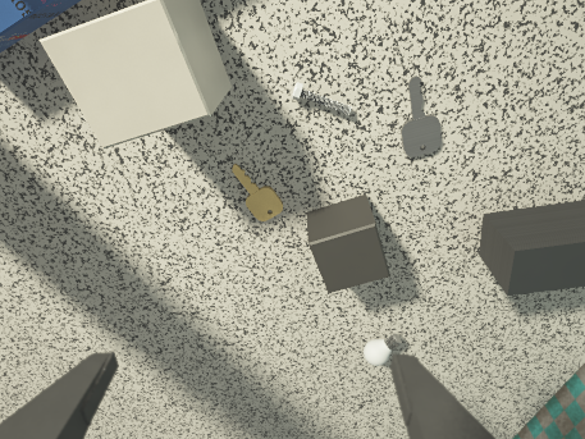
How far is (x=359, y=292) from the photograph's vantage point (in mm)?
348

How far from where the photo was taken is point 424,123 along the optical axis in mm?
270

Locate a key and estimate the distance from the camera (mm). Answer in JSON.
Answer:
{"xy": [259, 197], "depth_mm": 299}

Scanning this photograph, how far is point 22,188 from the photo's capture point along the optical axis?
303 millimetres

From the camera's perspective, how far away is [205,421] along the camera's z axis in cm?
44.6

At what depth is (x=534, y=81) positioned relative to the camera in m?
0.259

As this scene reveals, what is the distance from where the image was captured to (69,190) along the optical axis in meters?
0.303

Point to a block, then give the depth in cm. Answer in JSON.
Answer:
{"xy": [141, 68], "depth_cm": 18.9}

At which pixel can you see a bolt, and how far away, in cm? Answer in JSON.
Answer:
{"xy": [319, 99], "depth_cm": 26.0}

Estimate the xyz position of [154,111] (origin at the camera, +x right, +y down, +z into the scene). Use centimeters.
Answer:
(-6.8, -5.2, 19.8)

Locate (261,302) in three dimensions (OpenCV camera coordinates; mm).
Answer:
(-28, 78, 355)

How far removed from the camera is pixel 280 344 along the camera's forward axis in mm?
382

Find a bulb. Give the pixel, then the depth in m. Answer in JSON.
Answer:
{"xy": [380, 350], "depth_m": 0.357}

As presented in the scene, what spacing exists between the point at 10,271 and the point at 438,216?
1.203 ft

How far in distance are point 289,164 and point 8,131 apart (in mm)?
198

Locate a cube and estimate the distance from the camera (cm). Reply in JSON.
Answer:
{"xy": [346, 243], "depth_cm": 26.6}

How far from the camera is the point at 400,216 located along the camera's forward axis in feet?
1.016
